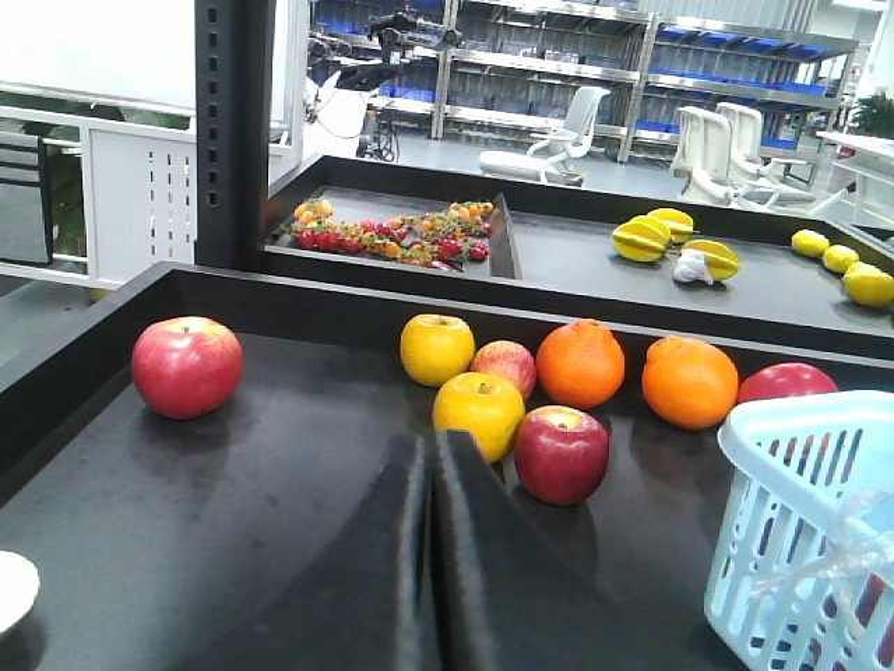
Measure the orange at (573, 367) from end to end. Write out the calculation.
Physical size ≈ 9.5 cm
Opposite edges: (539, 381), (621, 348)
Size in the image = √((621 − 539)² + (381 − 348)²) = 88 px
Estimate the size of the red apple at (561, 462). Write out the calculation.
Physical size ≈ 8.5 cm
Opposite edges: (561, 406), (561, 503)
Size in the image = 503 − 406 = 97 px
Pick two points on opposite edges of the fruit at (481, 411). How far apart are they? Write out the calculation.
Physical size ≈ 7.9 cm
Opposite edges: (441, 386), (515, 432)
Size in the image = √((515 − 441)² + (432 − 386)²) = 87 px
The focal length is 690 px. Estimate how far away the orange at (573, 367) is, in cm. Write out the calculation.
Distance = focal length × physical size / size in the image = 690 × 9.5 / 88 = 74.5 cm
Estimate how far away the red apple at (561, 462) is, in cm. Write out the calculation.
Distance = focal length × physical size / size in the image = 690 × 8.5 / 97 = 60.5 cm
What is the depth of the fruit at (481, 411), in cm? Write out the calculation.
Distance = focal length × physical size / size in the image = 690 × 7.9 / 87 = 62.7 cm
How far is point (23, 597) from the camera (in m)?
0.404
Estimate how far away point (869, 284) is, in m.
1.178
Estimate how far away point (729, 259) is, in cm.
121.1
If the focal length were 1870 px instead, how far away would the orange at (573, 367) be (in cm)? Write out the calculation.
Distance = focal length × physical size / size in the image = 1870 × 9.5 / 88 = 201.9 cm
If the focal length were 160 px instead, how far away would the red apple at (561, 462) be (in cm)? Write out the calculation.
Distance = focal length × physical size / size in the image = 160 × 8.5 / 97 = 14.0 cm
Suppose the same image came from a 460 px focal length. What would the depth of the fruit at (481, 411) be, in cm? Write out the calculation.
Distance = focal length × physical size / size in the image = 460 × 7.9 / 87 = 41.8 cm
